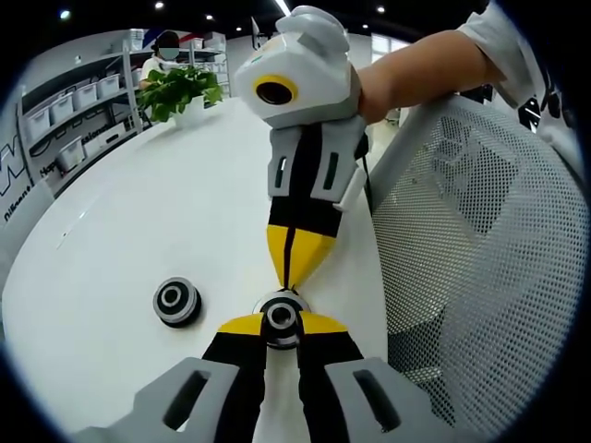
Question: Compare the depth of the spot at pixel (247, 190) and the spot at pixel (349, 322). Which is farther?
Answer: spot at pixel (247, 190)

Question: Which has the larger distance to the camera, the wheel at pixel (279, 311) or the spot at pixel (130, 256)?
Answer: spot at pixel (130, 256)

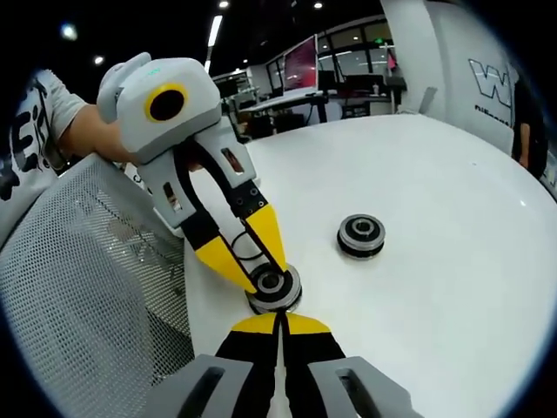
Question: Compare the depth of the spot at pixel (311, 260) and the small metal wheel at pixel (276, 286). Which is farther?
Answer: spot at pixel (311, 260)

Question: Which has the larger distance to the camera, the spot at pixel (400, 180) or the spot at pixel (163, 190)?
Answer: spot at pixel (400, 180)

